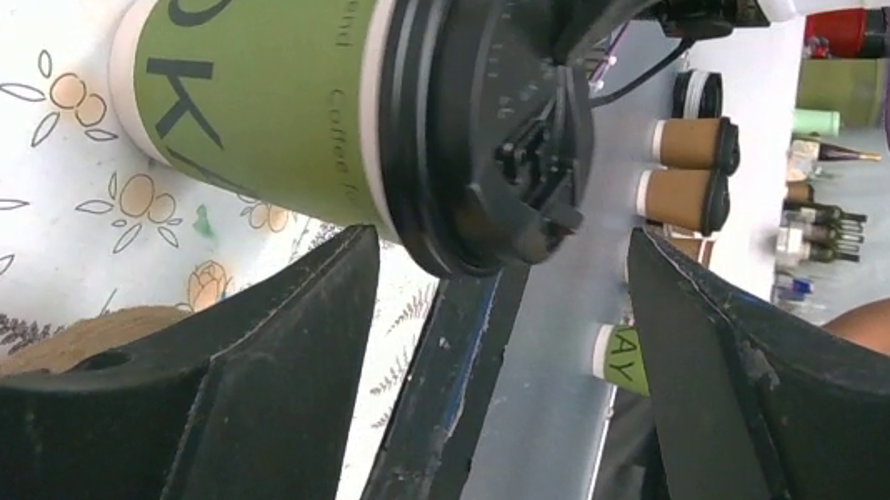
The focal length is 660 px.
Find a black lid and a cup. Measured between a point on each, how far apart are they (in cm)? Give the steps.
Black lid: at (485, 124), depth ≈ 13.7 cm
Cup: at (685, 199), depth ≈ 81.7 cm
Gap in the image plane ≈ 23.2 cm
Depth gap = 81.7 − 13.7 = 68.0 cm
Total distance = √(gap in the image plane² + depth gap²) = √(23.2² + 68.0²) = 71.8 cm
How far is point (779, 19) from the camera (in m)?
0.47
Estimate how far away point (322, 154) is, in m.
0.14
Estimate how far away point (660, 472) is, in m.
0.99
